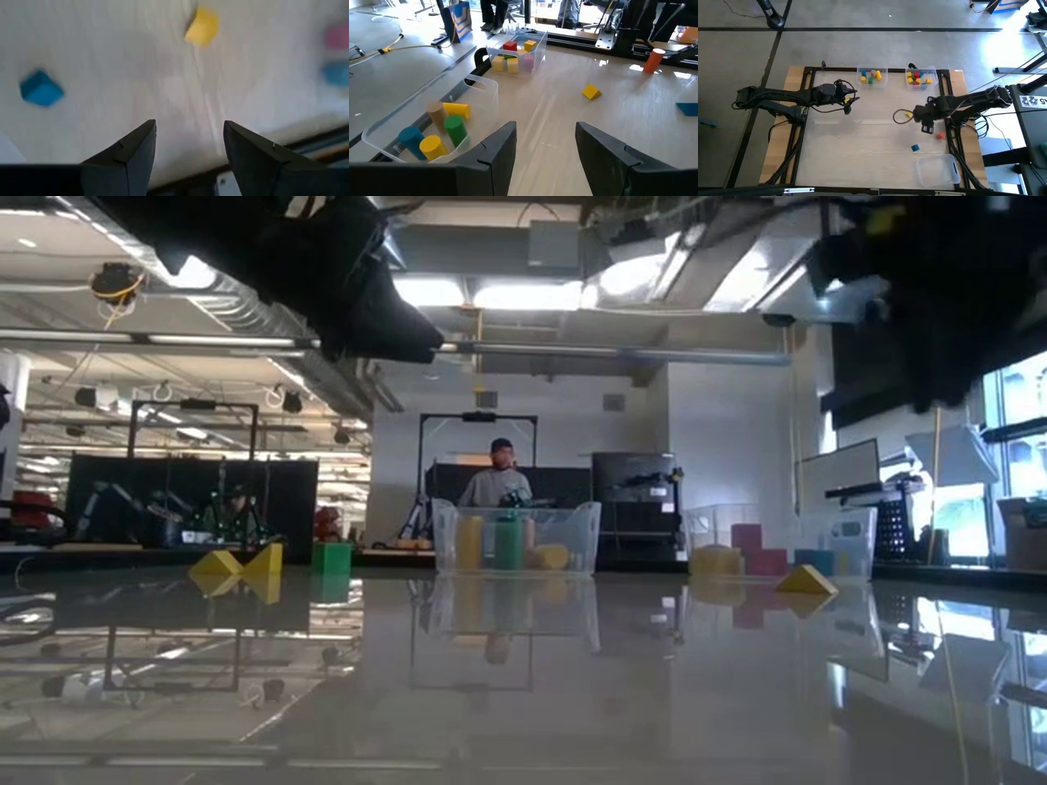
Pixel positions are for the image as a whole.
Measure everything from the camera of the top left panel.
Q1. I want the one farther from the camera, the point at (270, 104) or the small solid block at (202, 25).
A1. the point at (270, 104)

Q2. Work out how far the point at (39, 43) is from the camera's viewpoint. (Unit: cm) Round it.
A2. 20 centimeters

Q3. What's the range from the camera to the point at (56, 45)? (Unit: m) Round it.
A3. 0.20 meters

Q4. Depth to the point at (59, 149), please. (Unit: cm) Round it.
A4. 24 centimeters

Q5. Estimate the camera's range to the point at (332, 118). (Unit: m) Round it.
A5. 0.30 meters

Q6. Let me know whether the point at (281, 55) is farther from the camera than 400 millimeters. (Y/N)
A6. N

